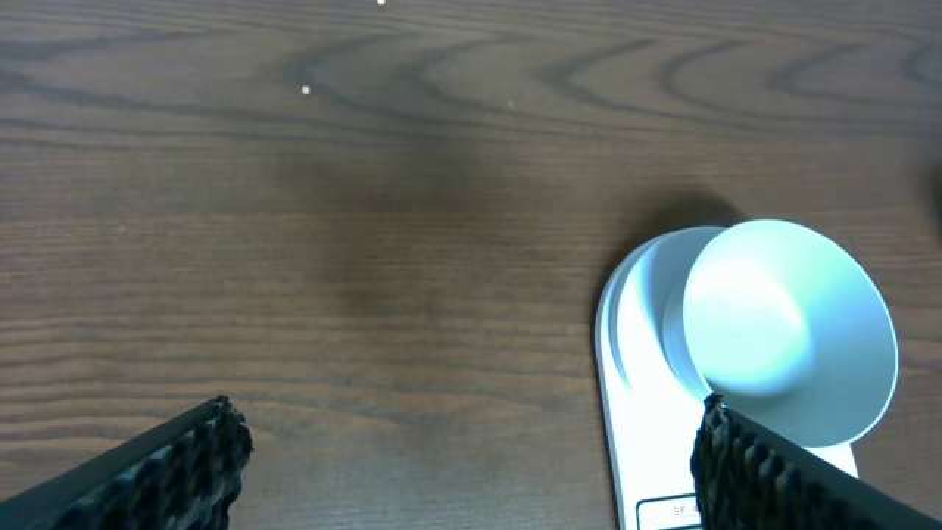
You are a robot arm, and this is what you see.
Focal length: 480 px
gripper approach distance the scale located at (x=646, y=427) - 14.0 cm
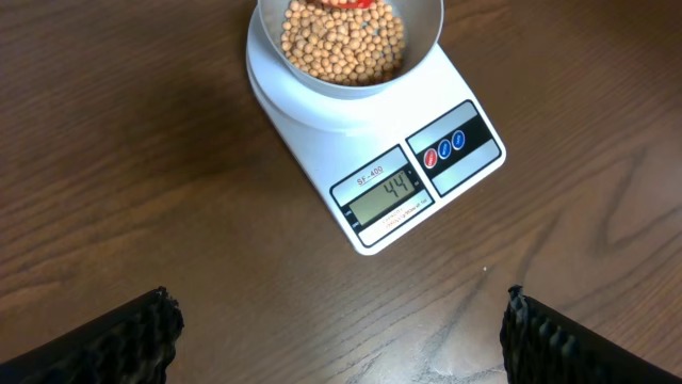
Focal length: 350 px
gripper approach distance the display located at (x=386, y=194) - 17.1 cm
